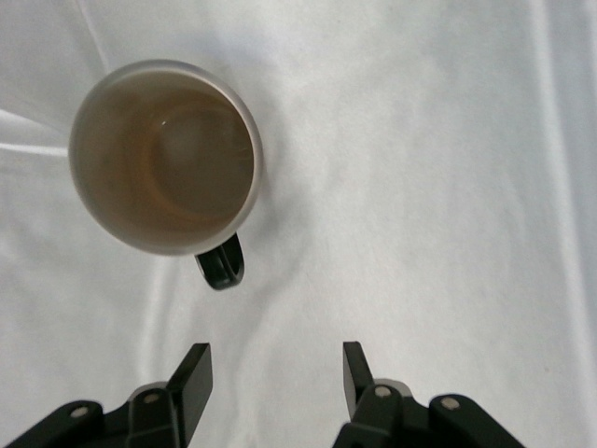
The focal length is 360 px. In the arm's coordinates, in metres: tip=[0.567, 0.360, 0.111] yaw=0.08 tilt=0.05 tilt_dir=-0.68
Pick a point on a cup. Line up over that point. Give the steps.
Cup: at (166, 153)
Going straight down, the gripper lands at: (279, 282)
Offset right in the image: about -0.077 m
Offset up in the image: about 0.096 m
Image right, in the arm's axes = (cos(yaw), sin(yaw)) = (cos(0.08), sin(0.08)) = (0.997, 0.080)
Image up, in the arm's axes = (-sin(yaw), cos(yaw)) = (-0.080, 0.997)
Move = offset right * image right + offset up * image up = -0.077 * (0.997, 0.080) + 0.096 * (-0.080, 0.997) = (-0.084, 0.090) m
Goal = tip + move = (0.567, 0.360) + (-0.084, 0.090) = (0.483, 0.450) m
Distance to move = sqrt((-0.084)^2 + 0.090^2) = 0.123 m
Already lined up (within 0.02 m)? 0.123 >= 0.02, so no
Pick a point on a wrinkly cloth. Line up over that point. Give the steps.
Wrinkly cloth: at (420, 226)
Going straight down, the gripper lands at: (279, 282)
Offset right in the image: about 0.107 m
Offset up in the image: about 0.041 m
Image right, in the arm's axes = (cos(yaw), sin(yaw)) = (cos(0.08), sin(0.08)) = (0.997, 0.080)
Image up, in the arm's axes = (-sin(yaw), cos(yaw)) = (-0.080, 0.997)
Move = offset right * image right + offset up * image up = 0.107 * (0.997, 0.080) + 0.041 * (-0.080, 0.997) = (0.103, 0.049) m
Goal = tip + move = (0.567, 0.360) + (0.103, 0.049) = (0.670, 0.409) m
Distance to move = sqrt(0.103^2 + 0.049^2) = 0.114 m
Already lined up (within 0.02 m)? 0.114 >= 0.02, so no
